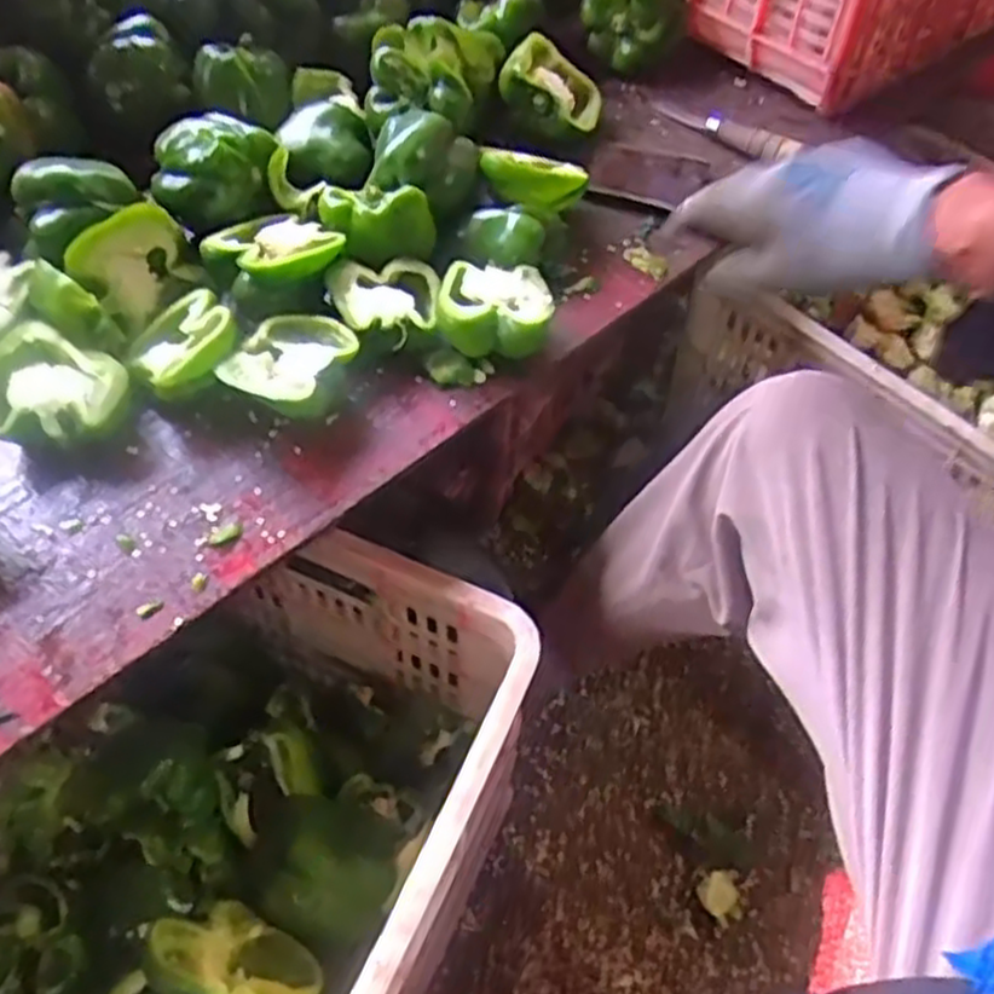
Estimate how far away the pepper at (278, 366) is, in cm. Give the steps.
Edges: (241, 343), (342, 394)
Real span ≈ 7.7 cm
Apparent span = √((342 - 241)² + (394 - 343)²) = 113 px
Focal length ≈ 910 px
Depth = focal length × real span / apparent span = 910 × 7.7 / 113 = 62.0 cm
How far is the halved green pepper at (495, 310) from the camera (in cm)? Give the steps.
Edges: (436, 310), (554, 310)
Real span ≈ 8.5 cm
Apparent span = 554 - 436 = 118 px
Depth = focal length × real span / apparent span = 910 × 8.5 / 118 = 65.6 cm
